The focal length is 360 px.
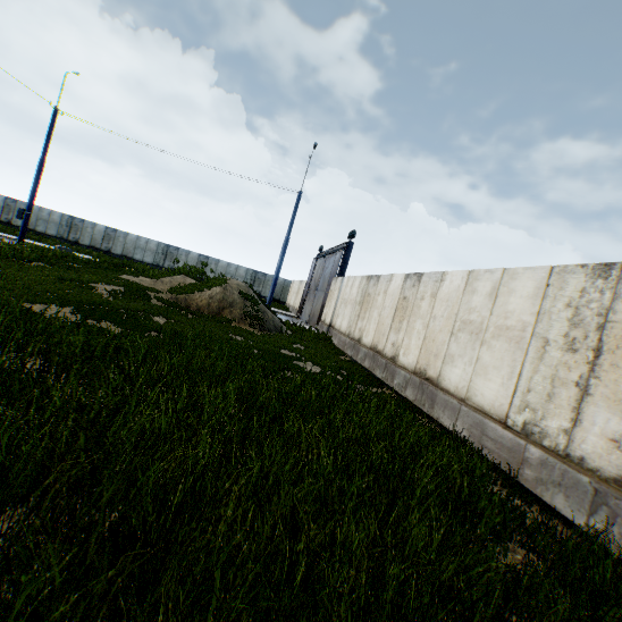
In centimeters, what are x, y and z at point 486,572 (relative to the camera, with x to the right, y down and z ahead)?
(140, 209, 299)

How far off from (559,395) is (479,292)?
3.11 m

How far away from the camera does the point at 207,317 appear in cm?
1482

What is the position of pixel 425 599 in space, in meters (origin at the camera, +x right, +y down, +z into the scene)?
(0.75, 1.92, 2.47)

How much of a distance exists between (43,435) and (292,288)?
4031 cm

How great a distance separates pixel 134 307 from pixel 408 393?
8283 mm

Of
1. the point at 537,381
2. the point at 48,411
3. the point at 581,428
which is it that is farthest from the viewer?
the point at 537,381

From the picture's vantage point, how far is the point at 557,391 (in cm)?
577

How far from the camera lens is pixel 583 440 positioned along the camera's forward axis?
5176 millimetres

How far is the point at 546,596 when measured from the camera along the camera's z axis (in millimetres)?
3241

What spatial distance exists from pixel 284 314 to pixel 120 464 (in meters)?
29.6

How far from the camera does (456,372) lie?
328 inches

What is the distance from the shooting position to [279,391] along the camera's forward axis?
6491mm

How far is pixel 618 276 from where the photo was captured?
5.33 m

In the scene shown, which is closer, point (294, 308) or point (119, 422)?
point (119, 422)

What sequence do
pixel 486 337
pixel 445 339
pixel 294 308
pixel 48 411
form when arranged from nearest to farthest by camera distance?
pixel 48 411
pixel 486 337
pixel 445 339
pixel 294 308

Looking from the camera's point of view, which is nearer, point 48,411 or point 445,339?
point 48,411

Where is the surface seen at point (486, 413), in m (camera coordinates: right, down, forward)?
(3.35, 1.97, 7.10)

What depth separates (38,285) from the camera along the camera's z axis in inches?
383

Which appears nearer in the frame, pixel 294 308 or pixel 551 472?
pixel 551 472

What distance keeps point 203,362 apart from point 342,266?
1671 centimetres

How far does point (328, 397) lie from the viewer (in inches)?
295

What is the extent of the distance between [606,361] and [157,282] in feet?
50.9
